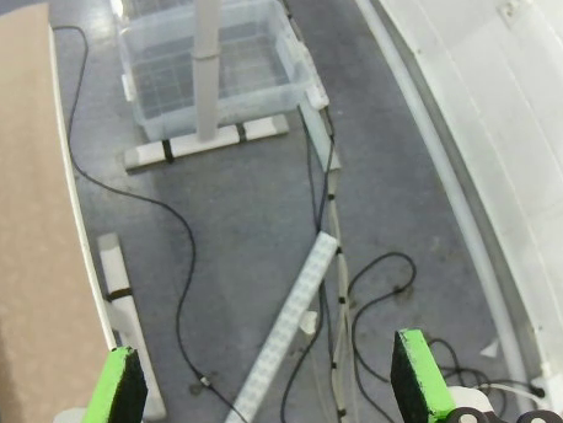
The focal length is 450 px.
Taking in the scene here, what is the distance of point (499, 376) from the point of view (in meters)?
1.228

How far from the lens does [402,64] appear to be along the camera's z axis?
1.534m

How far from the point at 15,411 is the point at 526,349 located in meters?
1.391

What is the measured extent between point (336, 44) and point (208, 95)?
689 mm

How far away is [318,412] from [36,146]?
105.3 centimetres

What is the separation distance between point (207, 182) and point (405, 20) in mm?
914

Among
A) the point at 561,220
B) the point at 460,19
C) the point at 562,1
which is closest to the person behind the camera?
the point at 562,1

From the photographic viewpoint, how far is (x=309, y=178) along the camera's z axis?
1358mm

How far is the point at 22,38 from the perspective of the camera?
37.9 cm

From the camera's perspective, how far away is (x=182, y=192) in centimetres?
129.4

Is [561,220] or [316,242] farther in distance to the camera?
[316,242]

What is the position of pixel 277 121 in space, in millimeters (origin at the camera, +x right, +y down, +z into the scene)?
(-14, -284, 1387)

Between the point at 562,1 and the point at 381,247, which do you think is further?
the point at 381,247

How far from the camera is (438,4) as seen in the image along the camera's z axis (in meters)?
1.271

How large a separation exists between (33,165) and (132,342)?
0.910 m

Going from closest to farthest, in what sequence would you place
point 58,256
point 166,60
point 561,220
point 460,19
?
point 58,256
point 561,220
point 460,19
point 166,60

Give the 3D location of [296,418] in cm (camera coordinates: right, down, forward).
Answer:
(4.1, 56.5, 113.3)

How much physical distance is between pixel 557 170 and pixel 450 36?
552mm

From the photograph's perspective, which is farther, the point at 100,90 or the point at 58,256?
the point at 100,90

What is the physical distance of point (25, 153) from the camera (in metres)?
0.342

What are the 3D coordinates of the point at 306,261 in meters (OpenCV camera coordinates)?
(0.071, 0.141, 1.263)

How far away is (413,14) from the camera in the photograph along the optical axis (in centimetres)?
142.1

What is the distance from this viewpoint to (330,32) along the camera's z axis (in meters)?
1.564
